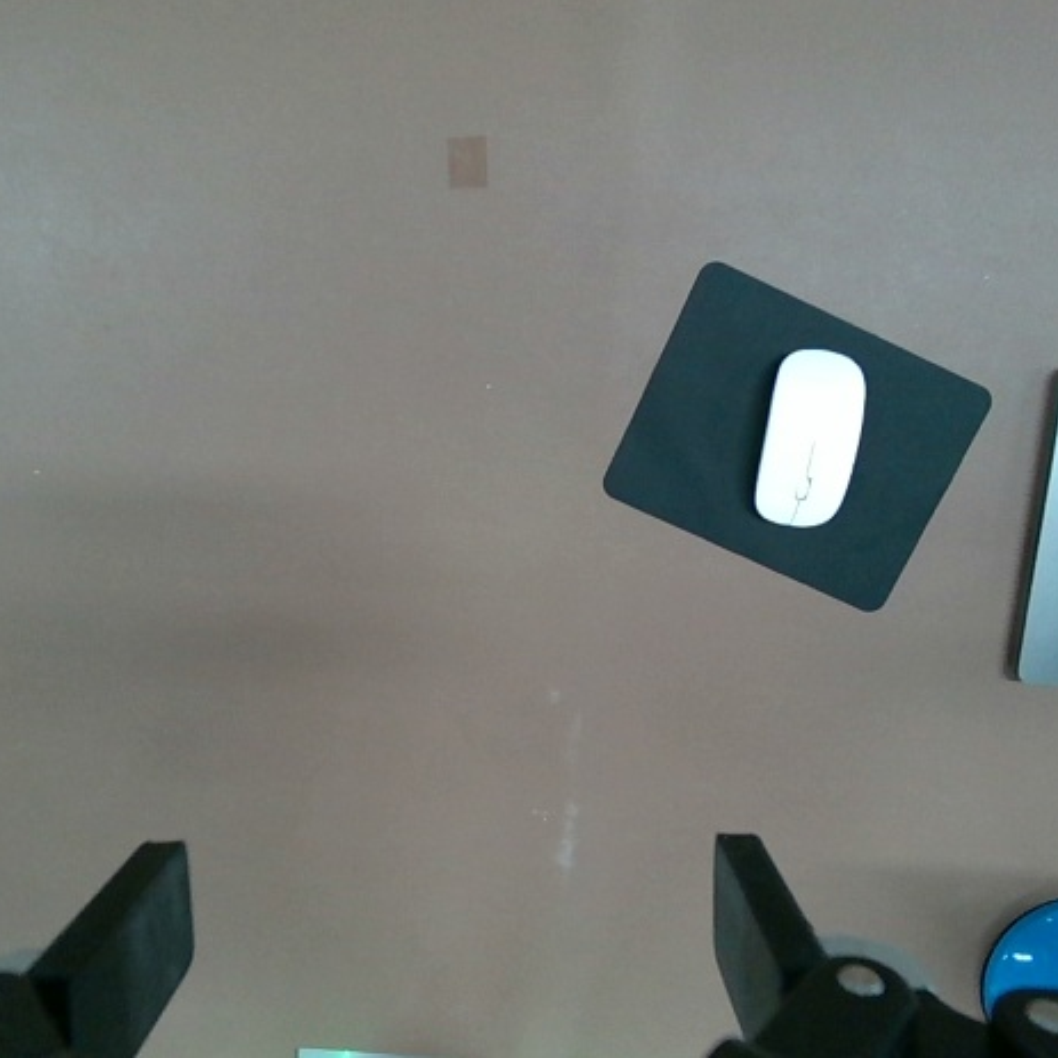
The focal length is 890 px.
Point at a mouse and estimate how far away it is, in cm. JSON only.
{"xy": [816, 405], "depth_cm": 55.8}
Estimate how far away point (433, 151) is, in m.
0.552
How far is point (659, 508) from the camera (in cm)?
58.8
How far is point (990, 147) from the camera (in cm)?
54.4
